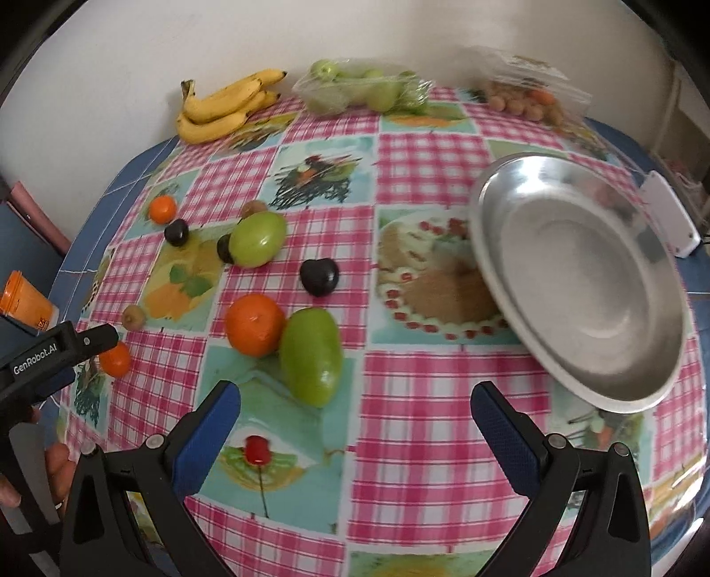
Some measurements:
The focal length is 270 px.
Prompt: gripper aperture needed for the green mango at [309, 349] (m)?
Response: Approximately 0.036 metres.

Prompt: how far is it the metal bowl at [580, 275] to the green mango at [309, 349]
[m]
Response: Approximately 0.219 metres.

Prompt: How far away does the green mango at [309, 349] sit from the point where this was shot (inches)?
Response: Approximately 5.8 inches.

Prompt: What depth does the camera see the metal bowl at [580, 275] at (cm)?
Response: Approximately 16.7 centimetres.

